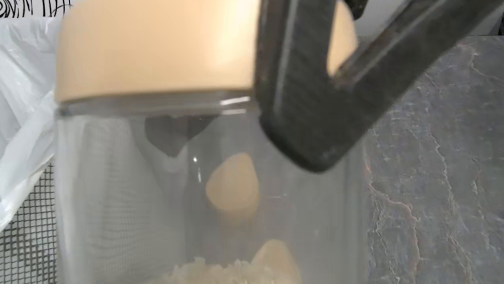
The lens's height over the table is 37cm.
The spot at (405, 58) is 33cm above the table.
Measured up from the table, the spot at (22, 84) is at 24cm.
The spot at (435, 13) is 33cm above the table.
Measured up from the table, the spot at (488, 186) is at 0cm.
